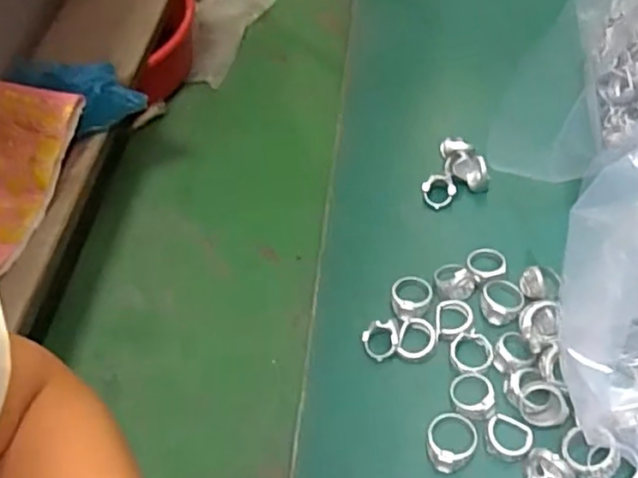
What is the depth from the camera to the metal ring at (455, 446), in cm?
33.6
